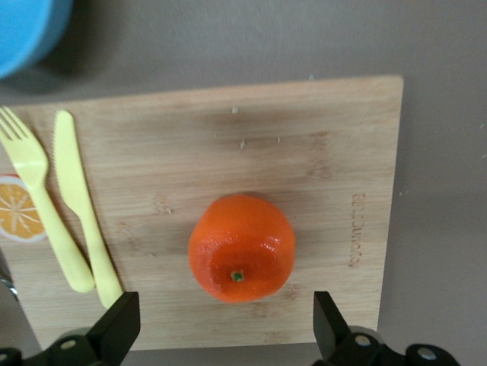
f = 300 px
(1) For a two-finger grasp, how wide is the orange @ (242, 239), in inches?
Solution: 2.7 in
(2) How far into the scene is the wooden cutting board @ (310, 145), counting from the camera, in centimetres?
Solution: 21.2 cm
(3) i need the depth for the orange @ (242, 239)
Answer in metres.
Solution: 0.181 m
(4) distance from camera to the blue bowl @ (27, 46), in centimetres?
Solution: 15.0 cm
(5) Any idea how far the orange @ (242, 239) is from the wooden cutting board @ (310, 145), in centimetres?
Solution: 8.5 cm
